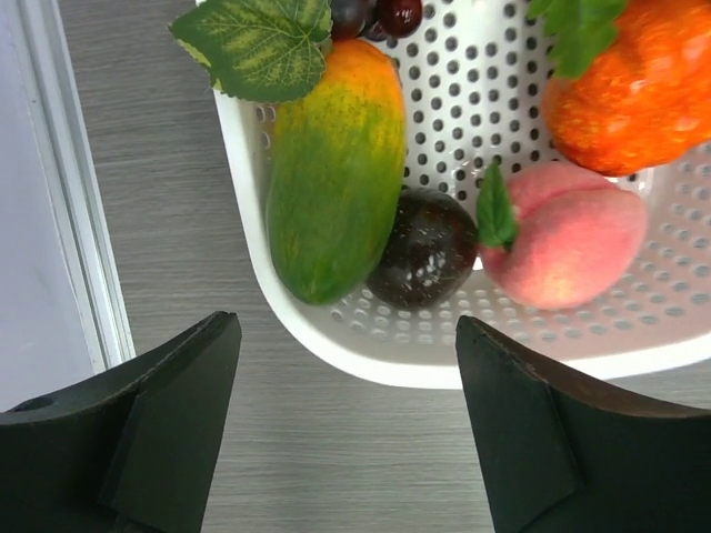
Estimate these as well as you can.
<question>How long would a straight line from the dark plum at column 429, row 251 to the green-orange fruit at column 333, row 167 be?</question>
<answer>7.3 cm</answer>
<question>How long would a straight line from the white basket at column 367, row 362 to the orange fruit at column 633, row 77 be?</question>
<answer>16.3 cm</answer>
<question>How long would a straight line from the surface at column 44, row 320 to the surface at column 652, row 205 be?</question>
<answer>40.4 cm</answer>
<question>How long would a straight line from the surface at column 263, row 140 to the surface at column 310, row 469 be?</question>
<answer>24.6 cm</answer>
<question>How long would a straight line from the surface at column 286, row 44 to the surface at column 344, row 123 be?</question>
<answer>3.7 cm</answer>
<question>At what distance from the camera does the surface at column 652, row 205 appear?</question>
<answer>23.6 cm</answer>
